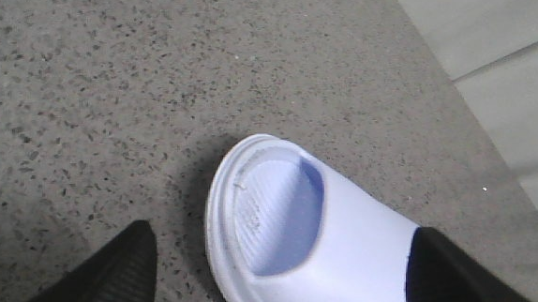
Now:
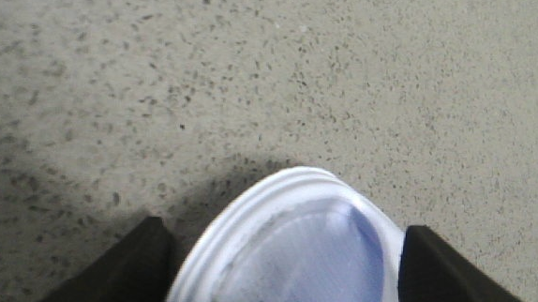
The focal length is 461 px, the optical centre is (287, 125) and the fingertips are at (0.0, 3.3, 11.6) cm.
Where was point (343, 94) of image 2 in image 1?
[284, 98]
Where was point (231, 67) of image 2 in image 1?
[214, 82]
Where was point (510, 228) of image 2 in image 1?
[418, 191]
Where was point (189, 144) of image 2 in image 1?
[198, 127]
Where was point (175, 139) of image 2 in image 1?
[190, 124]
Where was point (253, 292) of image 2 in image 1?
[251, 200]
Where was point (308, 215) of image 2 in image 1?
[274, 160]
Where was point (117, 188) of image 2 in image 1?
[165, 150]
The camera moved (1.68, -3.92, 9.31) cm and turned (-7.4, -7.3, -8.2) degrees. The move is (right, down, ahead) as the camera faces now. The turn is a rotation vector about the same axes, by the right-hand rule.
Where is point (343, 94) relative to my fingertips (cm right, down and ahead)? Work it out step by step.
In image 1: (284, 98)
Lens distortion: small
Without the rotation = (284, 98) rotated by (7.4, 7.3, 8.2) degrees = (352, 41)
Disparity in y = 41 - 94 = -53 px
Pixels from centre = 41 - 125 = -84 px
Depth = (focal length · move down - pixels from centre · move ahead) / disparity = (461 · (-3.92) - (-84) · 9.31) / (-53) = (-1807.12 - (-782.04)) / (-53) = -1025.08 / (-53) = 19.3 cm
Right of the camera = (x - centre x) · depth / focal length = (343 - 287) · 19.3 / 461 = 2.3 cm
Down from the camera = (y - centre y) · depth / focal length = (94 - 125) · 19.3 / 461 = -1.3 cm
Offset = (right, down, depth) - fingertips = (2.3, -1.3, 19.3) - (0.0, 3.3, 11.6) = (2.3, -4.6, 7.7) cm
If I closed now, would that point be between the fingertips? no
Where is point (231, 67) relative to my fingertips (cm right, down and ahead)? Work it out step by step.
In image 1: (214, 82)
Lens distortion: small
Without the rotation = (214, 82) rotated by (7.4, 7.3, 8.2) degrees = (284, 16)
Disparity in x = 284 - 231 = 53 px
Pixels from centre = 284 - 287 = -3 px
Depth = (focal length · move right - pixels from centre · move ahead) / disparity = (461 · 1.68 - (-3) · 9.31) / 53 = (774.48 - (-27.93)) / 53 = 802.41 / 53 = 15.1 cm
Right of the camera = (x - centre x) · depth / focal length = (231 - 287) · 15.1 / 461 = -1.8 cm
Down from the camera = (y - centre y) · depth / focal length = (67 - 125) · 15.1 / 461 = -1.9 cm
Offset = (right, down, depth) - fingertips = (-1.8, -1.9, 15.1) - (0.0, 3.3, 11.6) = (-1.8, -5.2, 3.5) cm
If I closed now, would that point be between the fingertips? no
